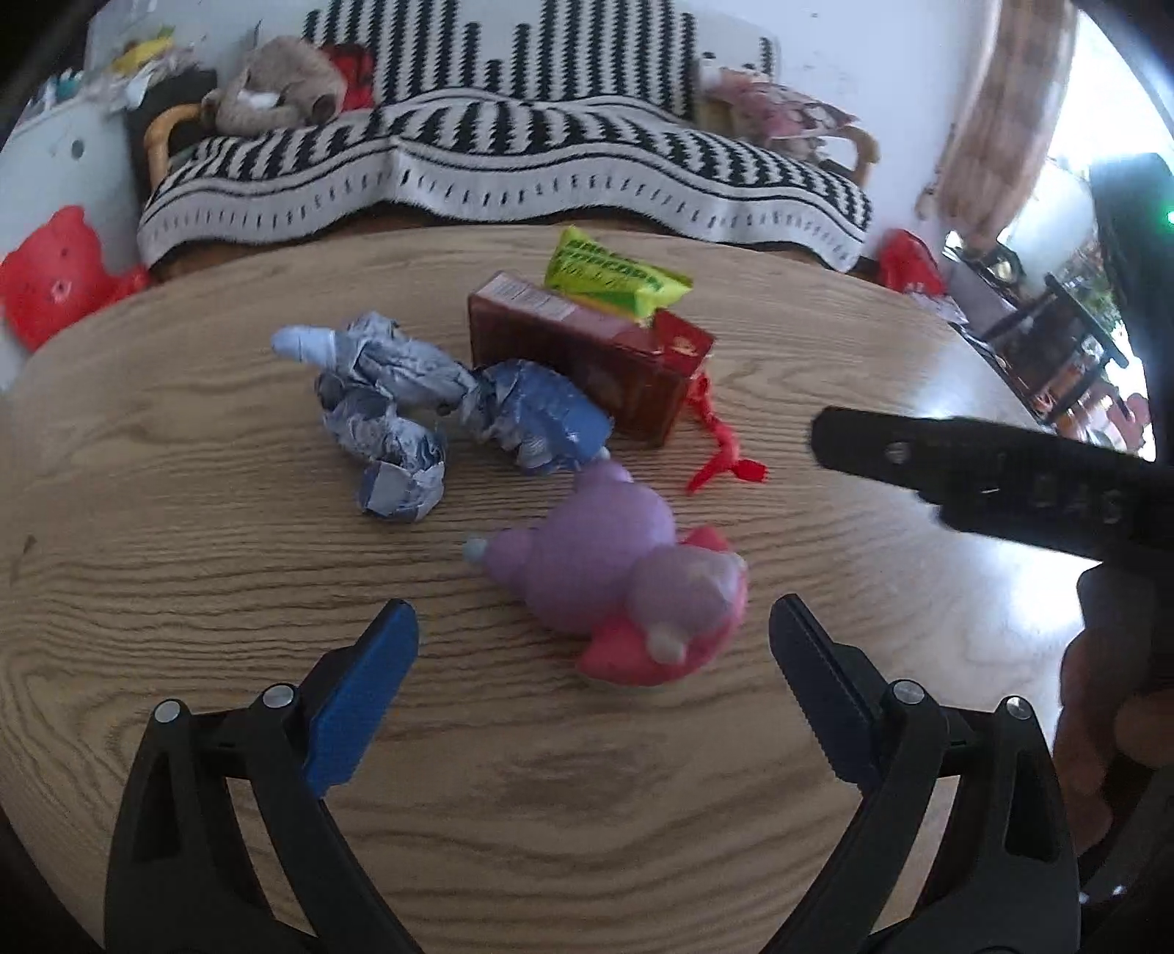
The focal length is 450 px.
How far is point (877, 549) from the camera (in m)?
0.179
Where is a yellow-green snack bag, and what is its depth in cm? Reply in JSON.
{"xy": [613, 282], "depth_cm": 19.7}
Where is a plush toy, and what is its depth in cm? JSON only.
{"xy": [605, 571], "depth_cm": 11.7}
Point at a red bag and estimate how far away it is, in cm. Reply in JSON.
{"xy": [907, 263], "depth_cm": 156.2}
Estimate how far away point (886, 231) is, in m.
1.581
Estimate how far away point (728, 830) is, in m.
0.102
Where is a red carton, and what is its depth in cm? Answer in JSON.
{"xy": [637, 372], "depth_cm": 15.3}
